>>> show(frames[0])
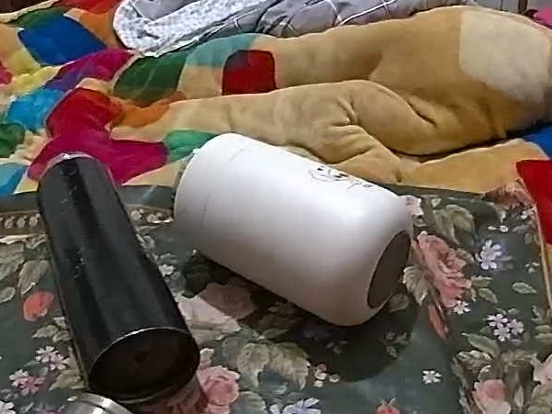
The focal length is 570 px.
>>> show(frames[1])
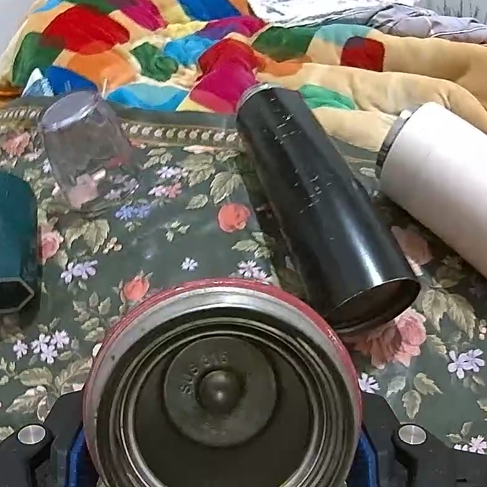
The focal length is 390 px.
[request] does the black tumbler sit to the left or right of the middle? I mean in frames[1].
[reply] right
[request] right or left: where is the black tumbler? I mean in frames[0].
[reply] left
